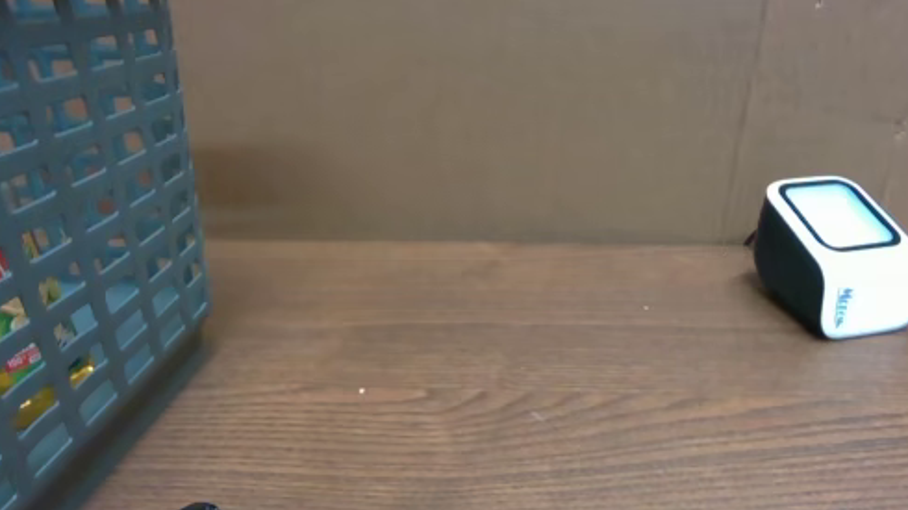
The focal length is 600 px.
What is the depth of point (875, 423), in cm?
37.3
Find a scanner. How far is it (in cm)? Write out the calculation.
Location: (840, 284)
Endpoints: (767, 191), (903, 327)
Apparent span = √((903 − 767)² + (327 − 191)²) = 192 px
Real span ≈ 14.8 cm
Depth = focal length × real span ÷ apparent span = 600 × 14.8 ÷ 192 = 46.2 cm
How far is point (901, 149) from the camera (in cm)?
55.9
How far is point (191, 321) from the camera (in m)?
0.393
